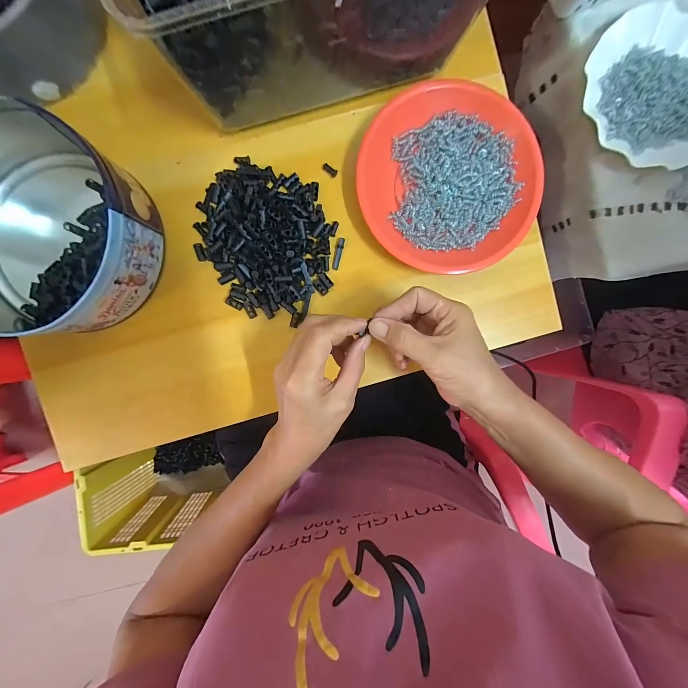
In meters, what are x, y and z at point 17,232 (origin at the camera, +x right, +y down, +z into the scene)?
(-0.354, -0.120, 0.323)

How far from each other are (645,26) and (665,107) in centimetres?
10.0

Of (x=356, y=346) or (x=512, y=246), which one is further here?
(x=512, y=246)

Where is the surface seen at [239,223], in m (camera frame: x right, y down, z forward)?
(-0.105, -0.122, 0.301)

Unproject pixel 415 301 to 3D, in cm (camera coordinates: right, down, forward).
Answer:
(6.3, -3.7, 26.2)

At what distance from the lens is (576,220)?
1.388 feet

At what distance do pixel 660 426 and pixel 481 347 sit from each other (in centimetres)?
35.3

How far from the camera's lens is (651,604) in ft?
0.78

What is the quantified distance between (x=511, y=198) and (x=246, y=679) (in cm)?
44.8

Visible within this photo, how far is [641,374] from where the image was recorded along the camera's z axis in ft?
1.53

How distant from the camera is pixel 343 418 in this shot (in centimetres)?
26.0

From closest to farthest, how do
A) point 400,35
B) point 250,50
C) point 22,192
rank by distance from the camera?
point 250,50, point 400,35, point 22,192

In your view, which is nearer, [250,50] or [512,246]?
[250,50]

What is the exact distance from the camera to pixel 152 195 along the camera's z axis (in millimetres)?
316

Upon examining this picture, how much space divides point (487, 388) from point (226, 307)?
275mm

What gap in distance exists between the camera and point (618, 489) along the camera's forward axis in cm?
26.2

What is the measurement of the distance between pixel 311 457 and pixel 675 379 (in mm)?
549

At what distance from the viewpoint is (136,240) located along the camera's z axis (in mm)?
282

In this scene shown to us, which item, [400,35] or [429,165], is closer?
[400,35]

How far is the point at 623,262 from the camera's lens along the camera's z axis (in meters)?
0.40

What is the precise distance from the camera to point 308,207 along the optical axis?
1.064ft

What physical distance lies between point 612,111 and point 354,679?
59.1cm

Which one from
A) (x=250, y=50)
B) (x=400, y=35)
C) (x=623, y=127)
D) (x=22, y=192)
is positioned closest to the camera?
(x=250, y=50)
